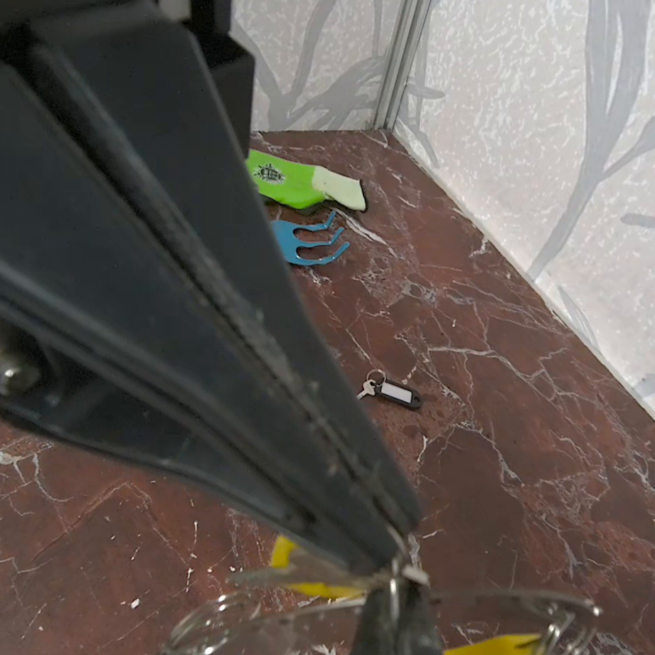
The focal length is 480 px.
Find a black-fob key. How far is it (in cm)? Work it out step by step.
Pixel: (394, 391)
Endpoints: (363, 383), (418, 394)
Apparent size = √((418 − 363)² + (394 − 383)²) = 56 px
Physical size ≈ 5.5 cm
Depth = focal length × physical size ÷ apparent size = 480 × 5.5 ÷ 56 = 47.1 cm
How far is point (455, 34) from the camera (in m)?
0.717
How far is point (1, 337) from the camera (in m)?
0.078
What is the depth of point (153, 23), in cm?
6.7
